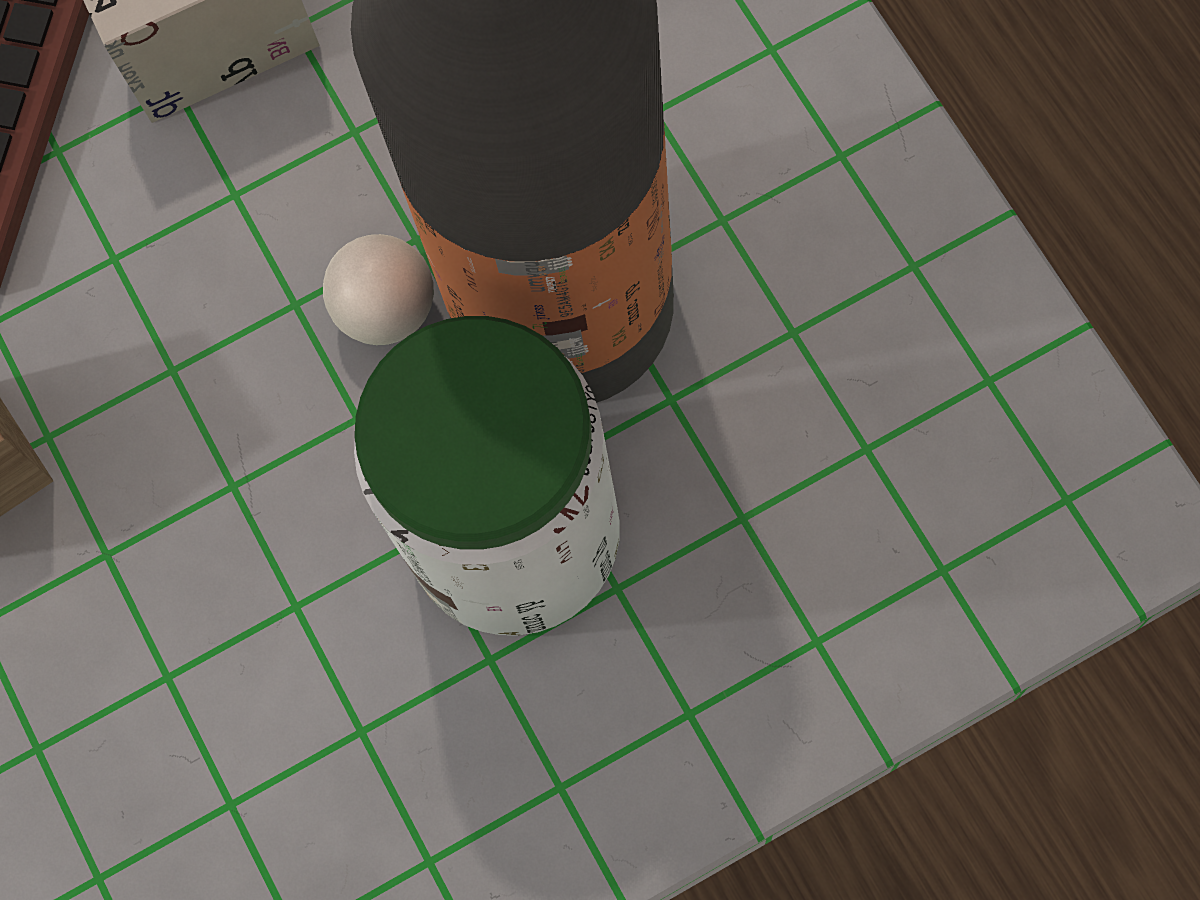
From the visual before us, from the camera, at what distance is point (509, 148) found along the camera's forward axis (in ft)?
1.838

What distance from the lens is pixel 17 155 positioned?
32.04 inches

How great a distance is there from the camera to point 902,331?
2.581 ft

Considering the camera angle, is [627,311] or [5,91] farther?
[5,91]

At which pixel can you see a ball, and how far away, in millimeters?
(378, 289), 760 millimeters

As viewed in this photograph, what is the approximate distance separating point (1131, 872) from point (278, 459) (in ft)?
3.449

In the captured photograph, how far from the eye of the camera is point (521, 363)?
0.640m

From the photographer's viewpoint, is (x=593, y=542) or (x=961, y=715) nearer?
(x=593, y=542)

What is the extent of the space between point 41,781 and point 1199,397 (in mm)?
1219

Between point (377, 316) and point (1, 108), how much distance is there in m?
0.189

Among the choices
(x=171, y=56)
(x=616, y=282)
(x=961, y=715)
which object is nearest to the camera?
(x=616, y=282)

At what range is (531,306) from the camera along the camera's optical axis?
2.219 ft

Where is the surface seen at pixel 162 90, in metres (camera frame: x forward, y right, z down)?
(0.811, -0.176, -0.145)

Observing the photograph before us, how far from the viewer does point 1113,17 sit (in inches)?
71.95

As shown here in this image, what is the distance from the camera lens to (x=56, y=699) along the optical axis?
0.764m

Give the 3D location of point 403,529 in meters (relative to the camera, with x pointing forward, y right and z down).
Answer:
(0.644, -0.063, 0.025)

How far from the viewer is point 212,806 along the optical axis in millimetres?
750

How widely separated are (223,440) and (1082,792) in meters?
1.042
